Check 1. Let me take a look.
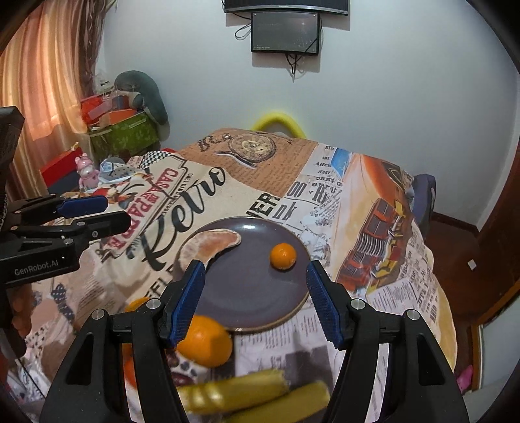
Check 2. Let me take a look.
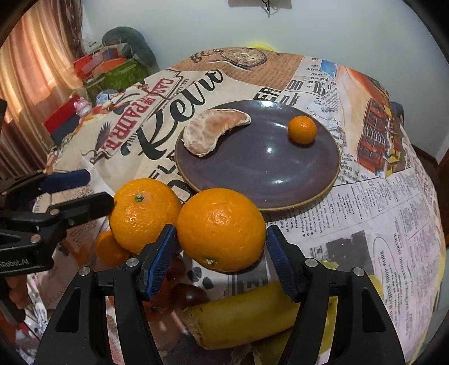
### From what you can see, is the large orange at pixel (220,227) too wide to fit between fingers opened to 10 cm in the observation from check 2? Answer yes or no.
No

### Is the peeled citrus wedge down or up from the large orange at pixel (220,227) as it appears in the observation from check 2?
Up

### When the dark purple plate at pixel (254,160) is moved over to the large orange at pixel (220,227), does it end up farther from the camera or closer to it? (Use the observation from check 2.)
Closer

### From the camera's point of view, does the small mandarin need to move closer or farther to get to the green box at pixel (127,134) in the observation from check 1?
Farther

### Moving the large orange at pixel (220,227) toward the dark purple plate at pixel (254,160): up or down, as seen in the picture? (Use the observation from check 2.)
Up

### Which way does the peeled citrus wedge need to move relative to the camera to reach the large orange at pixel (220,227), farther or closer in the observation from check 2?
Closer

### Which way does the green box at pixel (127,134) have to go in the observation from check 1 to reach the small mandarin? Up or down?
Down

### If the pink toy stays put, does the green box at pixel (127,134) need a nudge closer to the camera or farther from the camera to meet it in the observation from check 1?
Closer

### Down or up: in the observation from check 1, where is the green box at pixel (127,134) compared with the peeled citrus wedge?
Up

